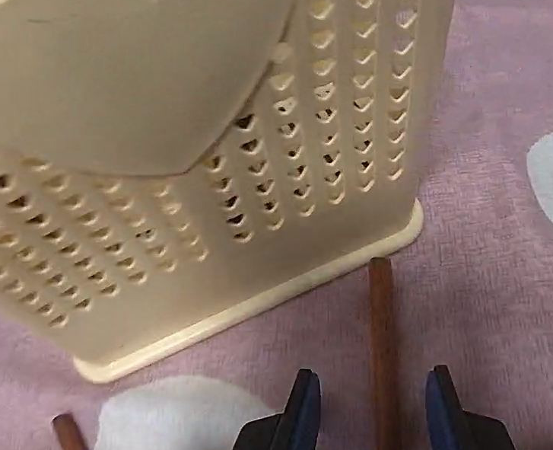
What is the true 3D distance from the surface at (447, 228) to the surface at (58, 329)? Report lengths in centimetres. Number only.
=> 12.7
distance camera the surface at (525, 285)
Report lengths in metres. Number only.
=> 0.134
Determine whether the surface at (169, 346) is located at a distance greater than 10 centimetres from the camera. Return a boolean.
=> True
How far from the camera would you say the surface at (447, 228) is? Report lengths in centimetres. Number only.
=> 15.2
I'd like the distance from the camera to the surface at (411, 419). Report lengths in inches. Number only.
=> 4.7
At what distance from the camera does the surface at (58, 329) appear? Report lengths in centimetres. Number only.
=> 11.7
